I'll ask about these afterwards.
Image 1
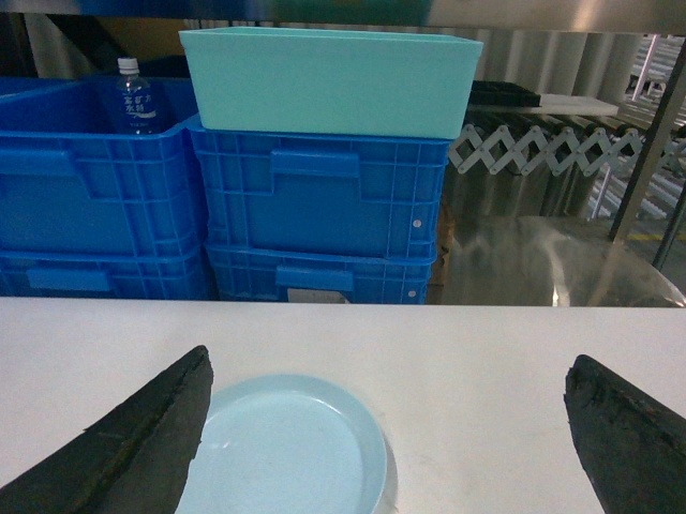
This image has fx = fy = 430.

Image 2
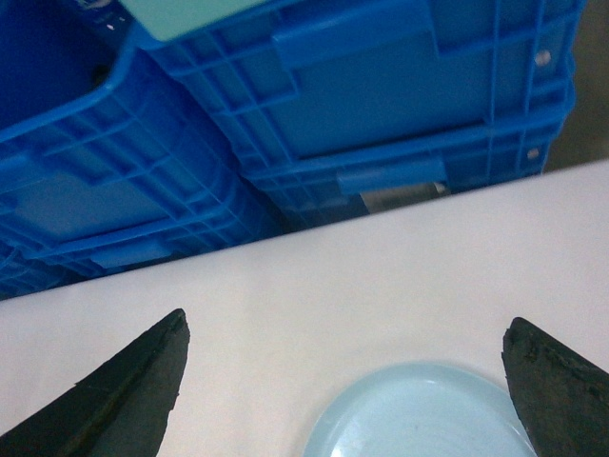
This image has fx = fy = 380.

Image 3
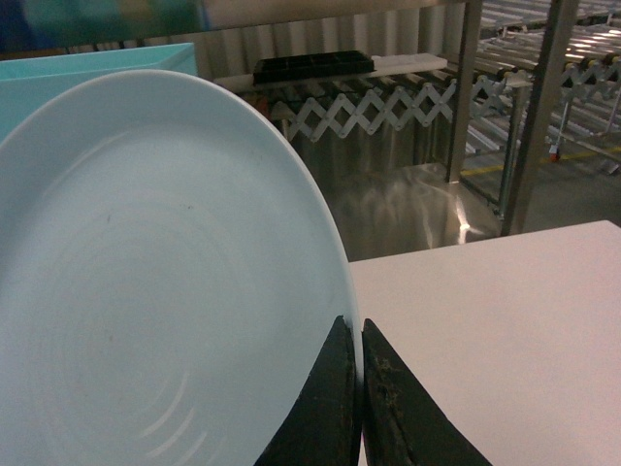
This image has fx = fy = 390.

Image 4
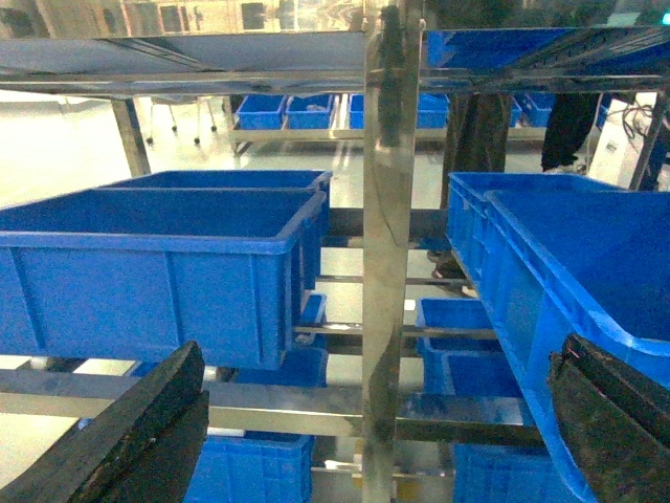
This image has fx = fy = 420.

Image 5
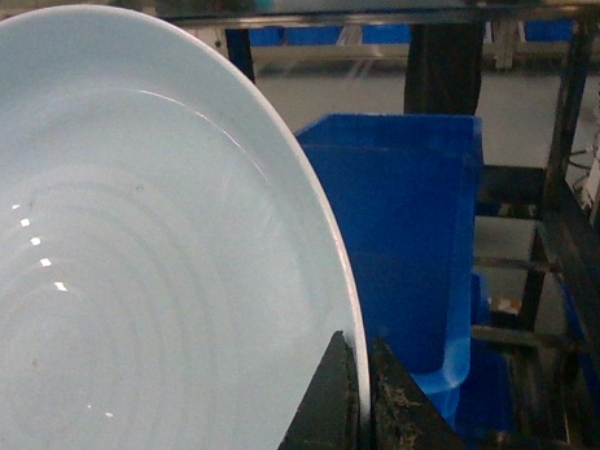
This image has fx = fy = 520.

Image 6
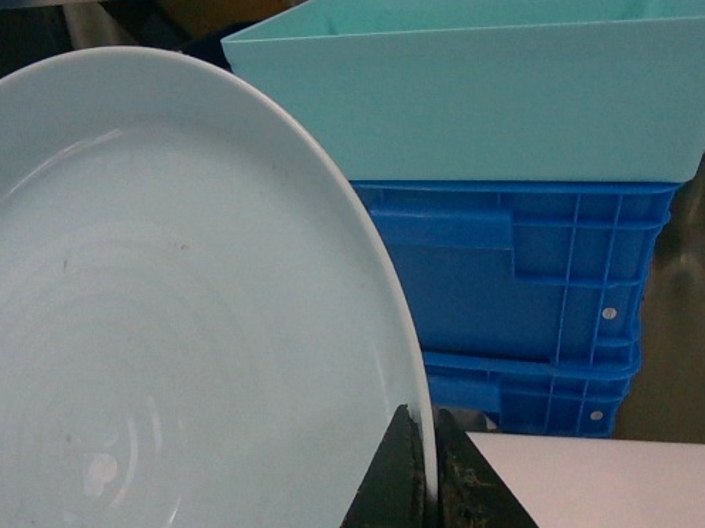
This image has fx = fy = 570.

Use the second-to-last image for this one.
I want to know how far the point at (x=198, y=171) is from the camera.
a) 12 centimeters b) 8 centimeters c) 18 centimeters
a) 12 centimeters
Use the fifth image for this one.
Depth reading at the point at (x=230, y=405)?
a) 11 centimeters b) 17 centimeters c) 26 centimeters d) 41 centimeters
a) 11 centimeters
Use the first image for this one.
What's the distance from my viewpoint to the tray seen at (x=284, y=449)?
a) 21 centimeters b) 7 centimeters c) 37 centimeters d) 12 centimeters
c) 37 centimeters
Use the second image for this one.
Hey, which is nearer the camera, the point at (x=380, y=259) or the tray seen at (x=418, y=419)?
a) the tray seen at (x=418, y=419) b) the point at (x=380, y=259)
a) the tray seen at (x=418, y=419)
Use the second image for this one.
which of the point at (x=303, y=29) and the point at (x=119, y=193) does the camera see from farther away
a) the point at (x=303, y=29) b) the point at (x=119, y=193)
b) the point at (x=119, y=193)
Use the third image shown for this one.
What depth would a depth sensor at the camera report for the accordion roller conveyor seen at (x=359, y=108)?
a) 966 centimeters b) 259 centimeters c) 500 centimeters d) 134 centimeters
d) 134 centimeters
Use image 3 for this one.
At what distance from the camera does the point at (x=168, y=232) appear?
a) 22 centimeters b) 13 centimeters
b) 13 centimeters
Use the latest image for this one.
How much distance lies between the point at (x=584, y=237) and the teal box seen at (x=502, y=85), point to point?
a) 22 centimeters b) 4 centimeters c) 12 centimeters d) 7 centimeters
c) 12 centimeters
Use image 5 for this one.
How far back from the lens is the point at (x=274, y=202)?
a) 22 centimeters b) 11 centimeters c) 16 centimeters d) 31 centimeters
b) 11 centimeters
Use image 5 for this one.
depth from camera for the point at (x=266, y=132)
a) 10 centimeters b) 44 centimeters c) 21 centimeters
a) 10 centimeters
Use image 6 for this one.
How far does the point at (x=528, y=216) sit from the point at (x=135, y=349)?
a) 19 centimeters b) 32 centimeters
b) 32 centimeters
